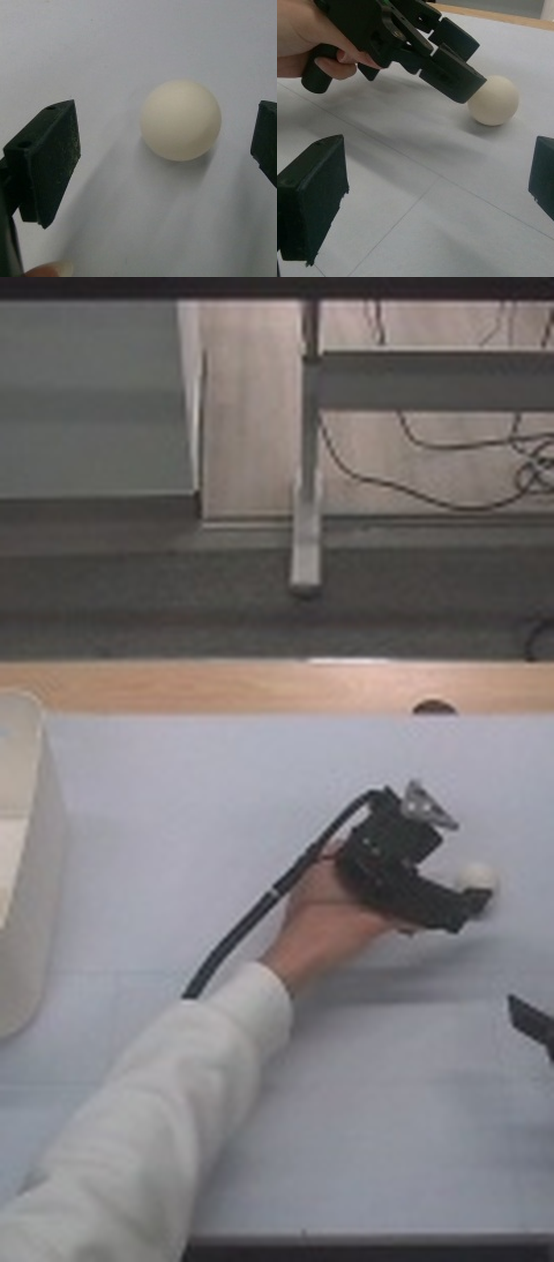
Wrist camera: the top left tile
Prompt: I'm curious how wide the cream-white ball @ (x=180, y=119) is. In m, please.
Response: 0.038

Prompt: Compute the depth of the cream-white ball @ (x=180, y=119) in camera coordinates. In m, please.
Response: 0.106

